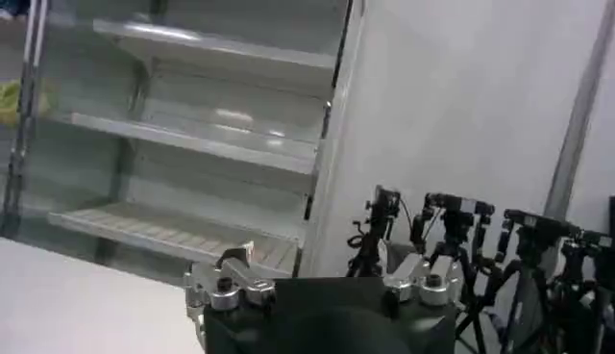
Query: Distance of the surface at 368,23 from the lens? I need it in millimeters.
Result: Roughly 1509 mm from the viewpoint.
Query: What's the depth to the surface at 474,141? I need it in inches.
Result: Estimated at 58.7 in.
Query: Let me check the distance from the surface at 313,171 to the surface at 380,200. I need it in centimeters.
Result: Estimated: 30.5 cm.
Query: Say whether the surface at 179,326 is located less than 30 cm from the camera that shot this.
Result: no
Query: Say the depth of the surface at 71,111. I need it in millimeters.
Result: 1146 mm from the camera.
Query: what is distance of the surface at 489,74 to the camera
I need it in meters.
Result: Looks like 1.466 m.
